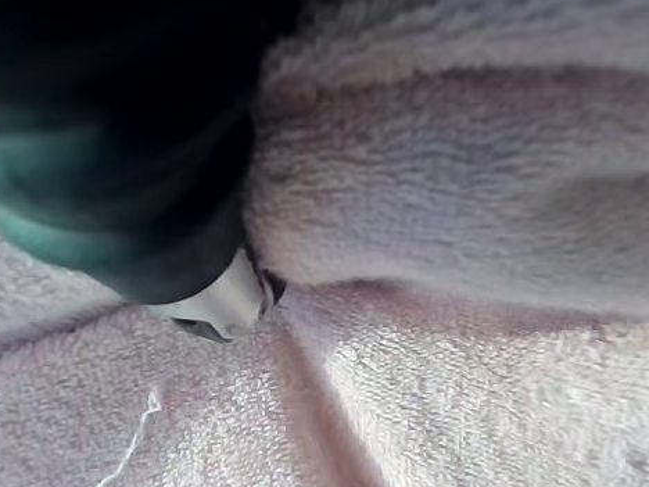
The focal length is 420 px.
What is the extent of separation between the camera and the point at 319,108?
0.262 feet

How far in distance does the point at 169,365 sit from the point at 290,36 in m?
0.081

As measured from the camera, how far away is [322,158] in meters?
0.083

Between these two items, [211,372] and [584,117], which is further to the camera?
[211,372]

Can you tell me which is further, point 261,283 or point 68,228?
point 261,283

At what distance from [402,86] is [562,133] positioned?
0.030 m

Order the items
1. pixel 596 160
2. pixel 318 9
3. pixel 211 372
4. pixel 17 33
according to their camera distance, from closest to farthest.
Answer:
pixel 17 33 → pixel 318 9 → pixel 596 160 → pixel 211 372

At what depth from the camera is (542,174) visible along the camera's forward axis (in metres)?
0.084

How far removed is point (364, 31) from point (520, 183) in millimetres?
43

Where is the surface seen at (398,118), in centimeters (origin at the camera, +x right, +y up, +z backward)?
(1.3, 2.2, -7.8)

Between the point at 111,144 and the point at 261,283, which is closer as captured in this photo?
the point at 111,144

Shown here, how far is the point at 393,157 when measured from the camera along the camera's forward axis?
0.082 meters

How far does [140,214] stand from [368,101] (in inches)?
1.76

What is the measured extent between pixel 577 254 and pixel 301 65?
7.6 centimetres

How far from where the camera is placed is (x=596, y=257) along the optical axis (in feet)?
0.335

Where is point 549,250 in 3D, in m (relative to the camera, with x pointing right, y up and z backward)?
(0.051, -0.002, -0.098)

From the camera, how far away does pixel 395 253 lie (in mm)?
95

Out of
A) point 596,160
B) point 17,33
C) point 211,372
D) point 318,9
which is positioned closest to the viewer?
point 17,33

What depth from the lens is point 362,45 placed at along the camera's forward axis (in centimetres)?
6.9

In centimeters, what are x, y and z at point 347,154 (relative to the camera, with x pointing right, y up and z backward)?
(0.4, 1.7, -8.2)

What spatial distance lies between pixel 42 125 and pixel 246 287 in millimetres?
55

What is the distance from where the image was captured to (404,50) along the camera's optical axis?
7.0 cm

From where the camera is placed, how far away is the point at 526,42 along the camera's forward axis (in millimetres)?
69
